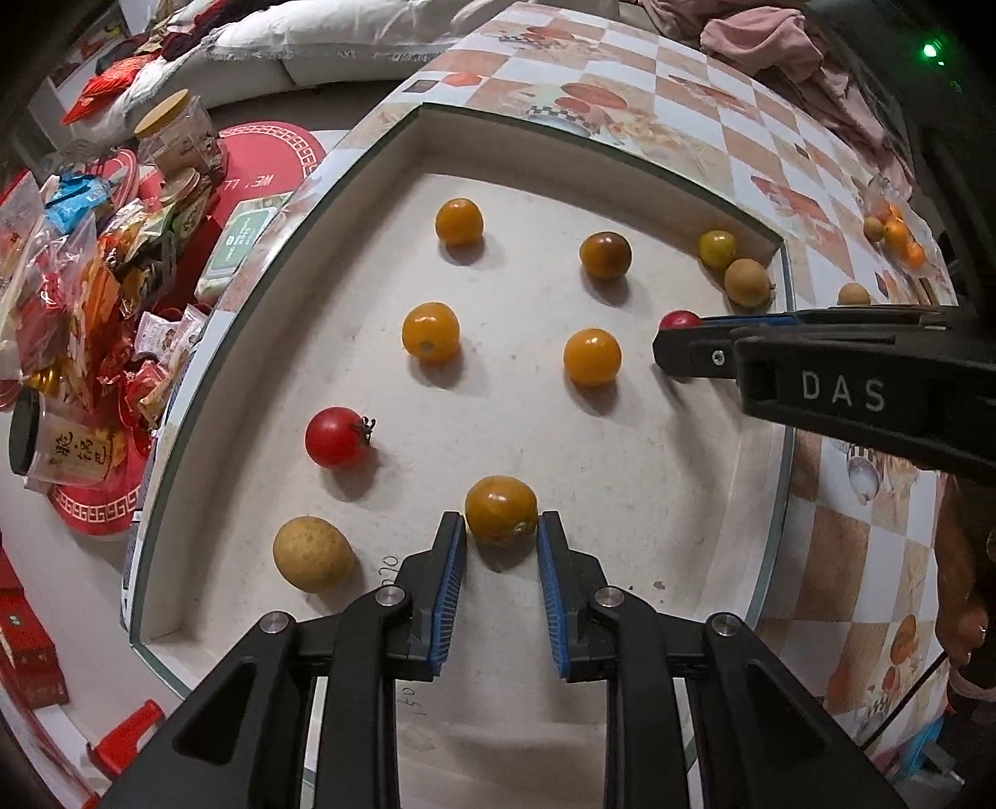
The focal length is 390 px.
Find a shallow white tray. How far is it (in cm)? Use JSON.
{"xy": [436, 117], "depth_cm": 15.5}
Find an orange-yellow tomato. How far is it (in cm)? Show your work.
Location: (501, 511)
Edges: (464, 511), (538, 511)
Span in pixels = 538 − 464 = 74 px
Actual span ≈ 2.3 cm
Depth = focal length × actual span / span in pixels = 390 × 2.3 / 74 = 12.1 cm
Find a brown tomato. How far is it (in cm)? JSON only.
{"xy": [606, 256], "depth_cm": 14.5}
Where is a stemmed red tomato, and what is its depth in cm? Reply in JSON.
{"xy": [335, 437], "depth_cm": 11.5}
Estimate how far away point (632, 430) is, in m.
0.14
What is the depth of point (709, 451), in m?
0.14
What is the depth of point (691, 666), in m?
0.06
